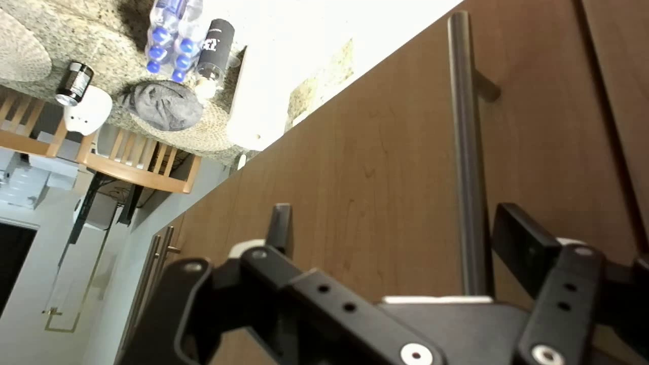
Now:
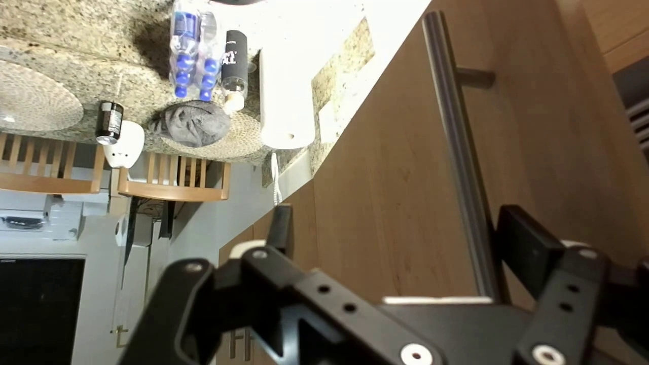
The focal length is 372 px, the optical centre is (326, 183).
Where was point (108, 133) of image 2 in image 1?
[70, 93]
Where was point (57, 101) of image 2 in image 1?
[24, 50]
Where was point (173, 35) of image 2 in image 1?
[155, 7]
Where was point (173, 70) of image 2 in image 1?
[148, 43]
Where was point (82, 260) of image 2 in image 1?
[33, 231]
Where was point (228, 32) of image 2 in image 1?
[215, 20]
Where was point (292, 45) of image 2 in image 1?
[279, 48]
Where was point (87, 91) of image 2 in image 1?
[59, 46]
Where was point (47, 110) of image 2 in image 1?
[13, 58]
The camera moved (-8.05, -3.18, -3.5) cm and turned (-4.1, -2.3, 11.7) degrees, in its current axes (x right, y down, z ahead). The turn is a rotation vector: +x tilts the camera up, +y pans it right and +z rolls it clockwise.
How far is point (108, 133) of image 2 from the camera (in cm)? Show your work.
Same point in image 1: (70, 93)
Lens distortion: small
With the camera's turn undone = (70, 93) rotated by (4.1, 2.3, -11.7) degrees = (73, 119)
Shift in x = 73 − 108 = -35 px
Pixels from centre = 73 − 326 = -253 px
Depth = (focal length × move right − pixels from centre × move ahead) / shift = (372 × (-8.05) − (-253) × (-3.5)) / (-35) = (-2994.6 − 885.5) / (-35) = -3880.1 / (-35) = 110.9 cm
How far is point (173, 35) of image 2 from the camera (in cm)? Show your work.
Same point in image 1: (155, 7)
Lens distortion: small
With the camera's turn undone = (155, 7) rotated by (4.1, 2.3, -11.7) degrees = (132, 15)
Shift in x = 132 − 173 = -41 px
Pixels from centre = 132 − 326 = -194 px
Depth = (focal length × move right − pixels from centre × move ahead) / shift = (372 × (-8.05) − (-194) × (-3.5)) / (-41) = (-2994.6 − 679) / (-41) = -3673.6 / (-41) = 89.6 cm
